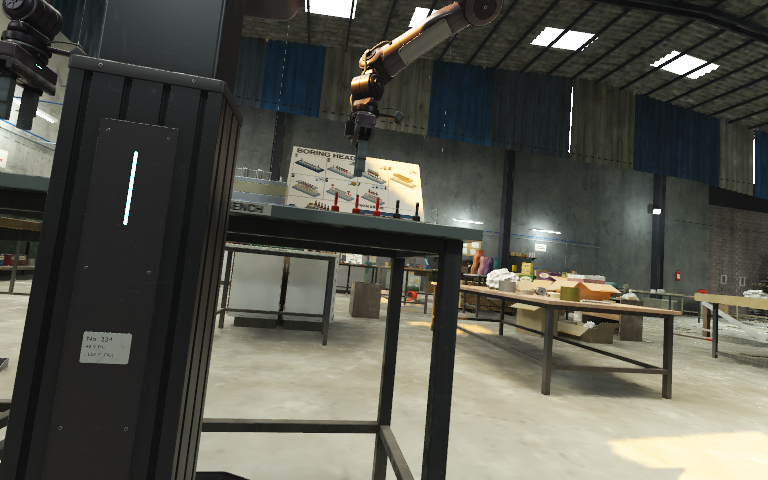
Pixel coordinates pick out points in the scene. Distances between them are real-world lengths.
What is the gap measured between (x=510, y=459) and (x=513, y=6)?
12.569 m

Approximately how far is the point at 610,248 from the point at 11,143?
1853.5 centimetres

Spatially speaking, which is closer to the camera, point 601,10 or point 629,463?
point 629,463

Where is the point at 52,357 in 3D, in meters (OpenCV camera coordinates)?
(-0.344, 0.122, 0.378)

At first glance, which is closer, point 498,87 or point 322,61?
point 322,61

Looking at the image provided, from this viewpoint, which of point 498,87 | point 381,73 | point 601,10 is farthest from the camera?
point 498,87

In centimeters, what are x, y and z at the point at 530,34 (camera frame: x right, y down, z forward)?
(495.6, -695.1, 1230.1)

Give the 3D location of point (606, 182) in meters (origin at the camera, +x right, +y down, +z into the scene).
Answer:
(9.502, -2.456, 15.530)

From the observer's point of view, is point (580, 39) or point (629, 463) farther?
point (580, 39)

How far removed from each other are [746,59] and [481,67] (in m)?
8.947

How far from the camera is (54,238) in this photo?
0.385 m

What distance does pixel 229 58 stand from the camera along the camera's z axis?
1.600ft

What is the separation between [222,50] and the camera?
0.454 metres

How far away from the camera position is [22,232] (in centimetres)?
102.6

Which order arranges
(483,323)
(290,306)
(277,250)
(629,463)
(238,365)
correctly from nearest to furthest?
(629,463)
(238,365)
(277,250)
(290,306)
(483,323)

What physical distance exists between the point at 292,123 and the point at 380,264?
603.8 cm

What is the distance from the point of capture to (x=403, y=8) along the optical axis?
1108.8 cm

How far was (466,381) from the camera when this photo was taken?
253.7 cm

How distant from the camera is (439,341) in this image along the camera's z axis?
2.492 feet

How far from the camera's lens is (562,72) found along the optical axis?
14.588 metres

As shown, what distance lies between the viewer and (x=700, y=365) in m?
4.005

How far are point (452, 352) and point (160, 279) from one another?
0.566 m

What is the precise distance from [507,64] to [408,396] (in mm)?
15001
